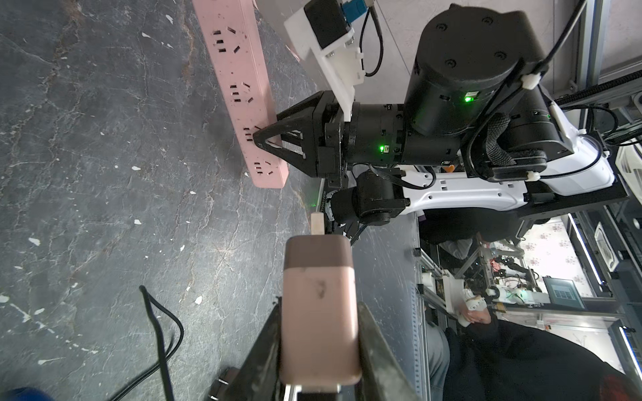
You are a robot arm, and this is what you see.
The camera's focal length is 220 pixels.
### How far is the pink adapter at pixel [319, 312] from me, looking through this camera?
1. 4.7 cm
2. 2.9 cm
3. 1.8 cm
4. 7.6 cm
4.

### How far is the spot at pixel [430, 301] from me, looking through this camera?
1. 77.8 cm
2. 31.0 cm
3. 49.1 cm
1.

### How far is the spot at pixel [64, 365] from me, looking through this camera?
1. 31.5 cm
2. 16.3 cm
2.

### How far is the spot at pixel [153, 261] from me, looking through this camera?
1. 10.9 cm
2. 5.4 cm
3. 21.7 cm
3.

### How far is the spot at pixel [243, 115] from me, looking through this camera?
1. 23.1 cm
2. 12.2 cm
1.

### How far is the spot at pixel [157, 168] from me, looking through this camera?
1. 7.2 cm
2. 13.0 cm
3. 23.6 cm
3.

